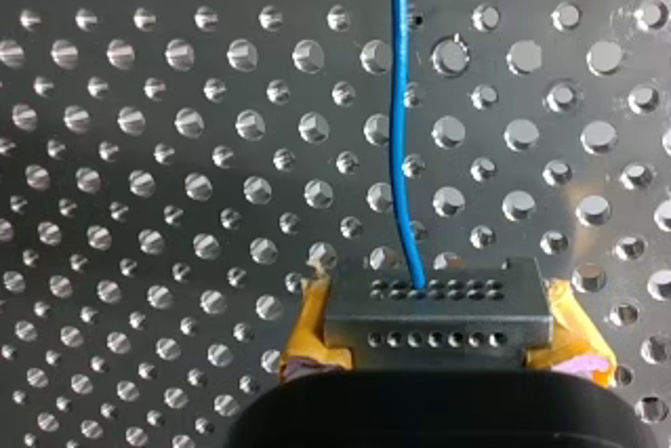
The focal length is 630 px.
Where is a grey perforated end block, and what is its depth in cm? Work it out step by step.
Position in the image: (463, 324)
Endpoints: (327, 313), (550, 313)
Size in pixels = 550 - 327 = 223 px
True size ~ 4.0 cm
Depth = focal length * true size / size in pixels = 630 * 4.0 / 223 = 11.3 cm
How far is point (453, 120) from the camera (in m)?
0.173
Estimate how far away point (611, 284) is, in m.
0.177
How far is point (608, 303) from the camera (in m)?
0.179
